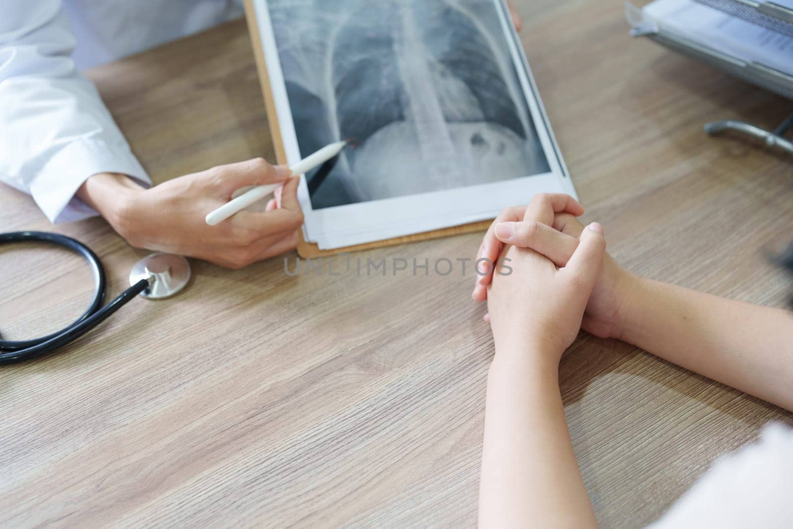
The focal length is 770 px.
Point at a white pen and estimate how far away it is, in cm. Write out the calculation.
Location: (271, 187)
Opposite edges: (206, 222), (346, 143)
Size in the image = √((346 - 206)² + (222 - 143)²) = 161 px
Physical size ≈ 12.1 cm
Distance from the camera = focal length · physical size / size in the image = 770 · 12.1 / 161 = 57.9 cm
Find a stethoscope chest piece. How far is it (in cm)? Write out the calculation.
Location: (162, 274)
Opposite edges: (129, 277), (190, 272)
Size in the image = √((190 - 129)² + (277 - 272)²) = 61 px
Physical size ≈ 4.6 cm
Distance from the camera = focal length · physical size / size in the image = 770 · 4.6 / 61 = 58.1 cm
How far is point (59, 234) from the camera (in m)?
0.617
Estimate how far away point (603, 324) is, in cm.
55.3
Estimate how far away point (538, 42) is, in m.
0.793
